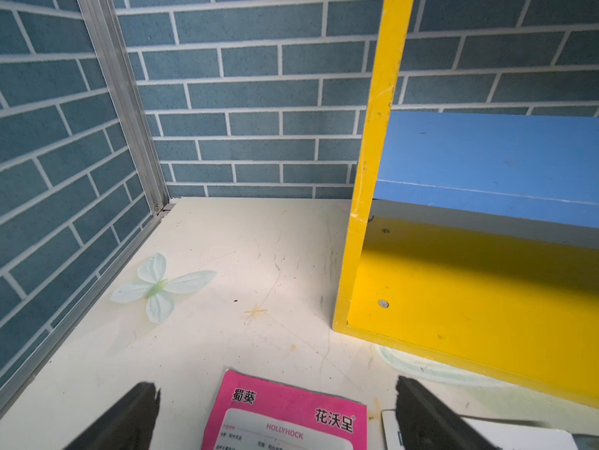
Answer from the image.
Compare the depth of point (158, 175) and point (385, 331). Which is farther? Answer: point (158, 175)
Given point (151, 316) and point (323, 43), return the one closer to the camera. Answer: point (151, 316)
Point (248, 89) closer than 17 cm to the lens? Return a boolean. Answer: False
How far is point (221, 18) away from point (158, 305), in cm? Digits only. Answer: 37.4
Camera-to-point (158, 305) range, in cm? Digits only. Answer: 25.7
